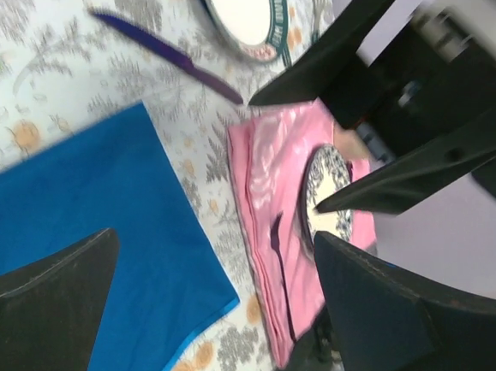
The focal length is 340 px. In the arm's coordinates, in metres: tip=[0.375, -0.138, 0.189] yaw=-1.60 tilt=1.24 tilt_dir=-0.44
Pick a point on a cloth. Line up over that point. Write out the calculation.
Cloth: pixel (109, 177)
Spot straight below the gripper: (55, 242)
Offset right in the picture ≈ 0.039 m
Offset up in the picture ≈ 0.057 m
Picture right, in the arm's axes = (cos(yaw), sin(yaw)) = (cos(-1.60), sin(-1.60)) = (-0.029, -1.000)
Picture up, in the arm's axes = (-sin(yaw), cos(yaw)) = (1.000, -0.029)
Move = offset right × picture right + offset up × picture up = 0.039 × (-0.029, -1.000) + 0.057 × (1.000, -0.029) = (0.056, -0.041) m
New position = tip + move = (0.375, -0.138) + (0.056, -0.041) = (0.431, -0.179) m
Length of the move = √(0.056² + (-0.041)²) = 0.069 m
Lined up already (within 0.02 m)? 0.069 ≥ 0.02, so no
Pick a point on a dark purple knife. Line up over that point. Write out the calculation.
Dark purple knife: pixel (134, 32)
Spot straight below the gripper: (55, 242)
Offset right in the picture ≈ 0.050 m
Offset up in the picture ≈ 0.199 m
Picture right, in the arm's axes = (cos(yaw), sin(yaw)) = (cos(-1.60), sin(-1.60)) = (-0.029, -1.000)
Picture up, in the arm's axes = (-sin(yaw), cos(yaw)) = (1.000, -0.029)
Move = offset right × picture right + offset up × picture up = 0.050 × (-0.029, -1.000) + 0.199 × (1.000, -0.029) = (0.198, -0.056) m
New position = tip + move = (0.375, -0.138) + (0.198, -0.056) = (0.573, -0.194) m
Length of the move = √(0.198² + (-0.056)²) = 0.206 m
Lined up already (within 0.02 m)? 0.206 ≥ 0.02, so no
